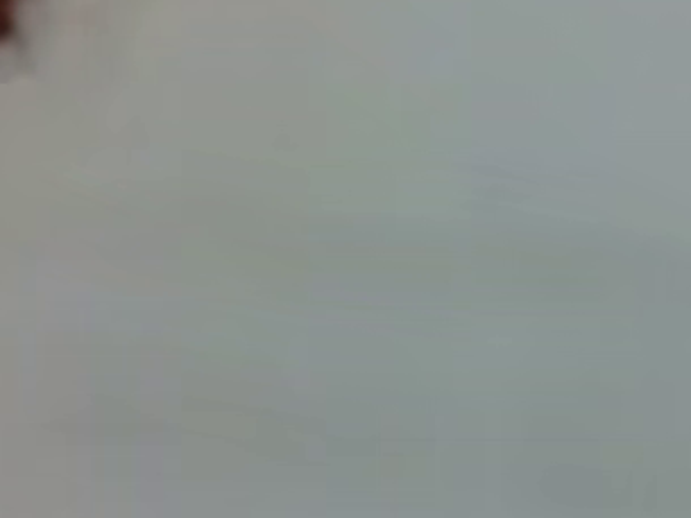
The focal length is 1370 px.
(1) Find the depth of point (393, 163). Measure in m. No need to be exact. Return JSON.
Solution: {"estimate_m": 0.57}
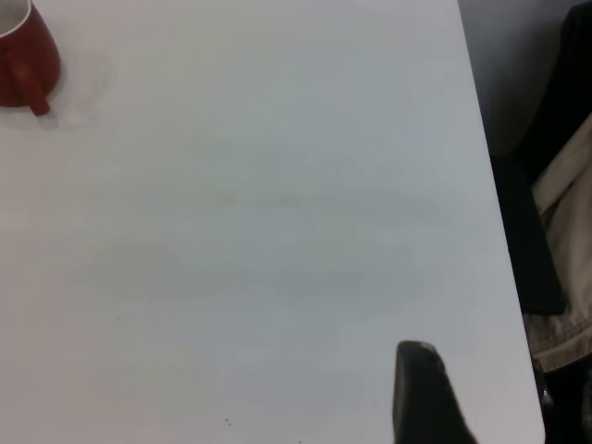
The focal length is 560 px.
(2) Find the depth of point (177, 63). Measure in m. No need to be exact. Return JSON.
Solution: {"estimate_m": 0.63}
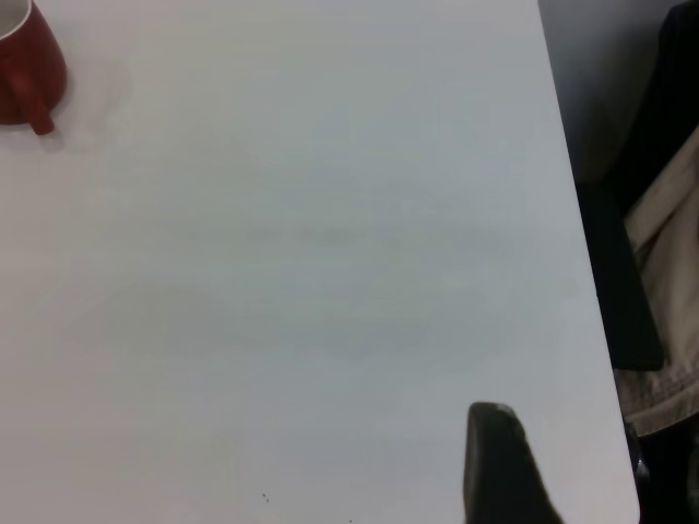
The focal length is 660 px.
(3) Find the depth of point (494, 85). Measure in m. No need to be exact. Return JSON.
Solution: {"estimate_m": 0.64}
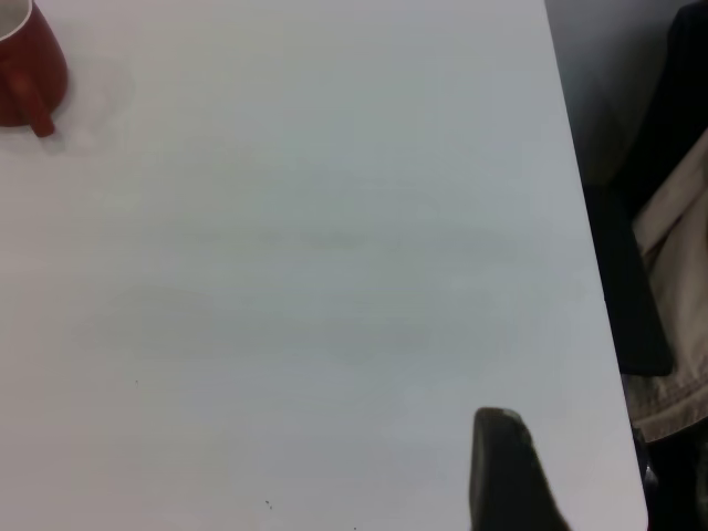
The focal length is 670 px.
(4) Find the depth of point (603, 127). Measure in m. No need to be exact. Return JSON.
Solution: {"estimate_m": 1.08}
